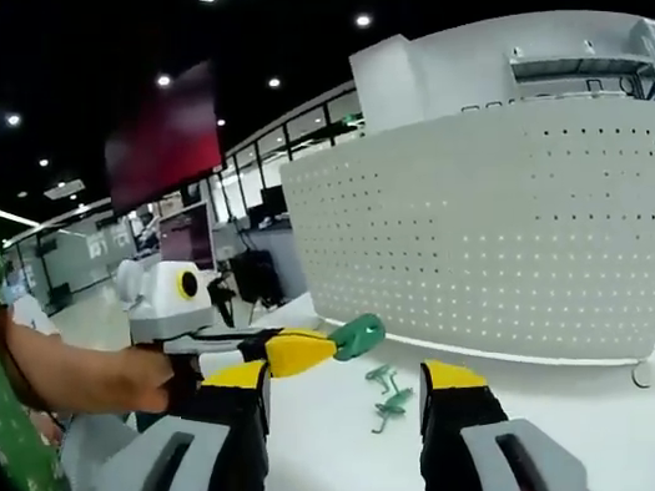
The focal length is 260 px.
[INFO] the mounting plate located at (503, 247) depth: 0.291 meters
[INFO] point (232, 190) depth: 5.870 meters
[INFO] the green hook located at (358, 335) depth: 0.176 meters
